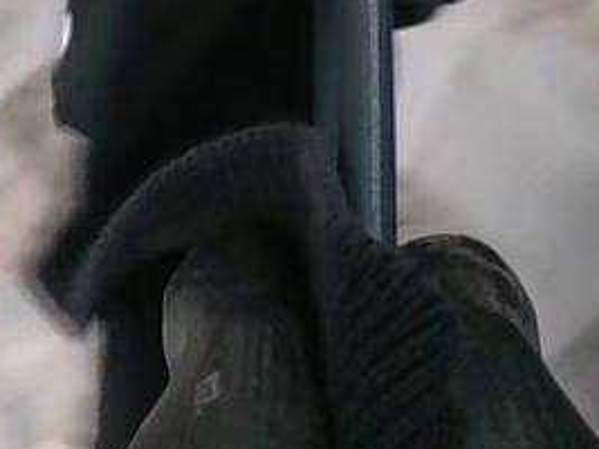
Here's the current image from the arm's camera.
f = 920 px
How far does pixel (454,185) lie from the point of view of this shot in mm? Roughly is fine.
886

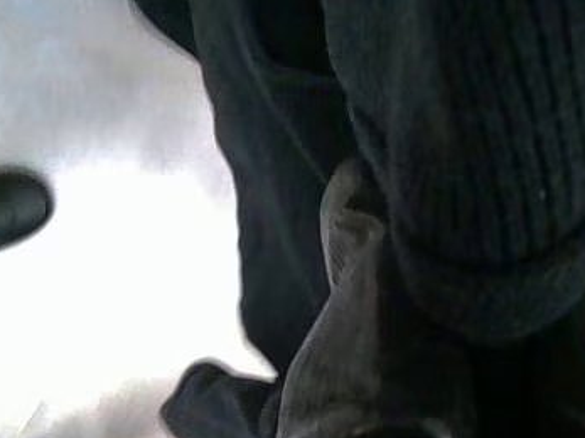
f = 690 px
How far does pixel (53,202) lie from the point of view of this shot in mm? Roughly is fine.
604

